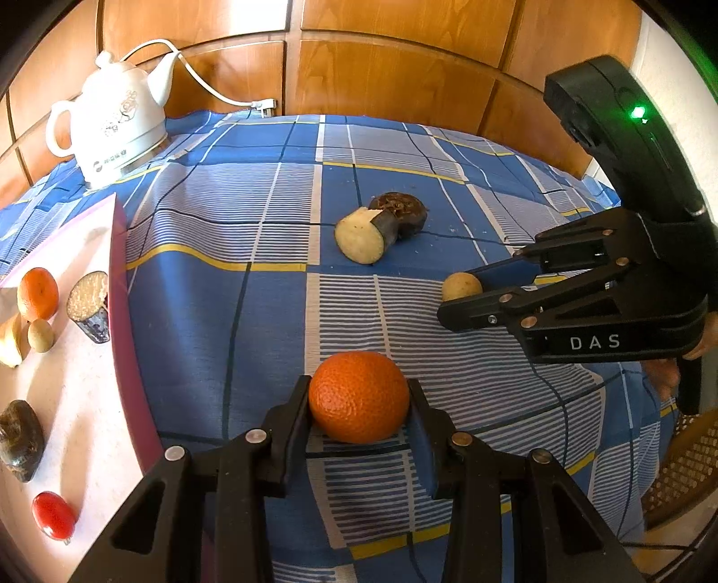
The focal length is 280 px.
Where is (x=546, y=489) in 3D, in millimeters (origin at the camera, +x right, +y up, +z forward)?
(49, -46, 48)

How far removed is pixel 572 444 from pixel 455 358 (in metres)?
0.093

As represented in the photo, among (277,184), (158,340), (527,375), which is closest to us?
(158,340)

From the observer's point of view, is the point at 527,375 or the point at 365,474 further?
the point at 527,375

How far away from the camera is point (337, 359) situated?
4.06 inches

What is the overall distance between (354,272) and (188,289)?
100 mm

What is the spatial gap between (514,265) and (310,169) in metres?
0.208

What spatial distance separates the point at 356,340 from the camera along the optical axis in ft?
0.464

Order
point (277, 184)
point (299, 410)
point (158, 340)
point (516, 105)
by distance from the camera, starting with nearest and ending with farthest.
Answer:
1. point (299, 410)
2. point (158, 340)
3. point (277, 184)
4. point (516, 105)

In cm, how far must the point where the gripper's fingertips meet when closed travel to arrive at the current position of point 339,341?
2.4

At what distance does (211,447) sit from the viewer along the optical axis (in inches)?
3.62

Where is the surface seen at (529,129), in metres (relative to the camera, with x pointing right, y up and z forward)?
(0.381, 0.404, 0.417)

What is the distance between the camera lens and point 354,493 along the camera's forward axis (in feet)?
0.314

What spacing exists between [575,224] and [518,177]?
0.289 meters

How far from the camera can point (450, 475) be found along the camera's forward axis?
6.5 centimetres

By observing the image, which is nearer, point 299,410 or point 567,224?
point 299,410

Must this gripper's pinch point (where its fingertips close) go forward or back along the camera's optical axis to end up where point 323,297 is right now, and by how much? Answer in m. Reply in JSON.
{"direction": "forward", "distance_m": 0.025}

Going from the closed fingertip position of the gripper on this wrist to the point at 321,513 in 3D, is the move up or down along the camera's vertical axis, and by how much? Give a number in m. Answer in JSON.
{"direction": "down", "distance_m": 0.045}

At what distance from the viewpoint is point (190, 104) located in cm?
32.1

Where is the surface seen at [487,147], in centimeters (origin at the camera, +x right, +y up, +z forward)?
(23.5, 29.9, 39.3)

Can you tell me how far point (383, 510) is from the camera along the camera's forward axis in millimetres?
93

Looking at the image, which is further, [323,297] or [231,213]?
[231,213]

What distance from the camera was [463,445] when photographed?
7.1 cm

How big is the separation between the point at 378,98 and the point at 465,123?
0.182m

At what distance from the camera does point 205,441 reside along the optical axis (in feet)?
0.307

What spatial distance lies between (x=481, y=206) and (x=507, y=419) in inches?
8.77

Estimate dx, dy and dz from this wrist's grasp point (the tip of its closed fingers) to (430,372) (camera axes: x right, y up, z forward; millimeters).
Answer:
(38, 4, 5)
